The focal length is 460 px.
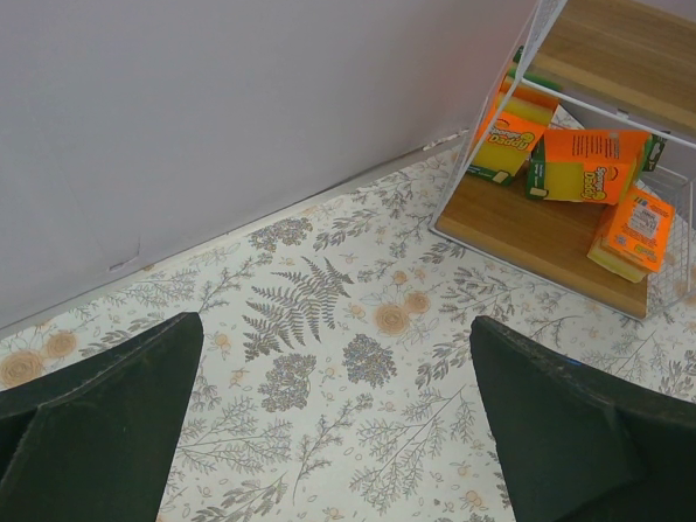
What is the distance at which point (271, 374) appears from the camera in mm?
426

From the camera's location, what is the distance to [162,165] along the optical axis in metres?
0.387

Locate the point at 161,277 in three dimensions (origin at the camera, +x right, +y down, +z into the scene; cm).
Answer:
(-19.0, 1.7, 46.2)

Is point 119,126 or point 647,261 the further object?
point 647,261

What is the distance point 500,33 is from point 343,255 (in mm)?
305

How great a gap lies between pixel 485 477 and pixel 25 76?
468 millimetres

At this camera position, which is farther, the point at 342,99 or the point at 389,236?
the point at 389,236

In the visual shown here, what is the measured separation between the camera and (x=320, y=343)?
1.472 feet

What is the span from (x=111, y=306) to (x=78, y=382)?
394 mm

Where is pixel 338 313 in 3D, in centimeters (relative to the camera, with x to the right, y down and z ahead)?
(-1.0, 5.4, 46.7)

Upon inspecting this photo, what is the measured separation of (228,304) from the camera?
45.4 cm

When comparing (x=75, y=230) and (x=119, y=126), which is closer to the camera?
(x=119, y=126)

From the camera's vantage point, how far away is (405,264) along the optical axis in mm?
508

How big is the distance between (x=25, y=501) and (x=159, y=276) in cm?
42.4

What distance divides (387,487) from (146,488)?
336 millimetres

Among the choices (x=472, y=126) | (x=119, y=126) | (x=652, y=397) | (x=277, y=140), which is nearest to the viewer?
(x=652, y=397)

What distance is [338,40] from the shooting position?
398 millimetres

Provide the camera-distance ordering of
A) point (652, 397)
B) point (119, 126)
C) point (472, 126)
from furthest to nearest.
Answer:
point (472, 126)
point (119, 126)
point (652, 397)

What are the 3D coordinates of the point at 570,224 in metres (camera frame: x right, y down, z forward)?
(0.266, -0.043, 0.551)

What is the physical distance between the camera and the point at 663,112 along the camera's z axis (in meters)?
0.354

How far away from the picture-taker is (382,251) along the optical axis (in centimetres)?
51.3

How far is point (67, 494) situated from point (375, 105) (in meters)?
0.467

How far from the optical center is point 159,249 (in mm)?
464
